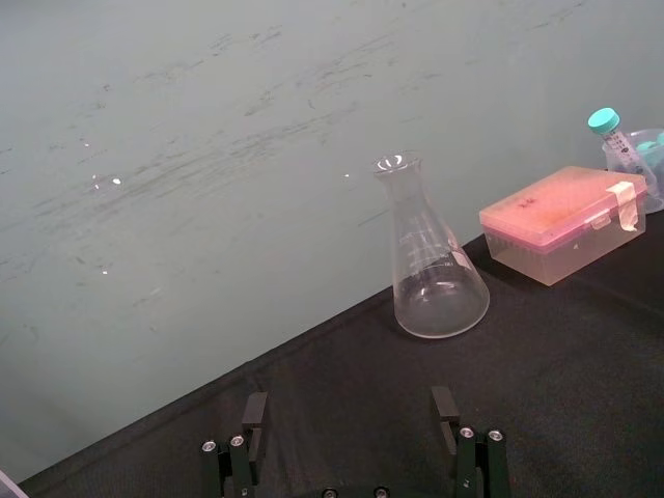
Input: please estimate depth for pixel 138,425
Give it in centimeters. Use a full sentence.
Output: Seen from the camera, pixel 138,425 lies at a depth of 40.7 centimeters.
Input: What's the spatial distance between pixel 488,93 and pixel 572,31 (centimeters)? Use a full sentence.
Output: distance from pixel 488,93 to pixel 572,31 is roughly 17.2 centimeters
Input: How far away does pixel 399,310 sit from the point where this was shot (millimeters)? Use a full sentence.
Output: The estimated depth of pixel 399,310 from the camera is 357 millimeters.
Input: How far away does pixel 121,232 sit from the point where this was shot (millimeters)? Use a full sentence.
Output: In this image, the depth of pixel 121,232 is roughly 560 millimeters.
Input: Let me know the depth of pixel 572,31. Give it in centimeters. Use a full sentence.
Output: Along the camera's viewing axis, pixel 572,31 is 65.5 centimeters out.
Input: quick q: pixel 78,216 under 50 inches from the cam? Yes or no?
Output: Yes.
